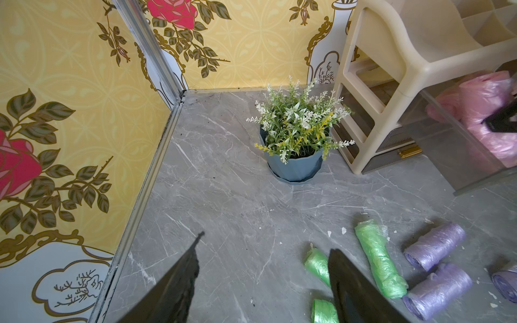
the stored lilac roll at (433, 246) span - 0.102 metres
the beige organizer at (431, 42) distance from the stored lilac roll at (433, 246) - 0.306 metres
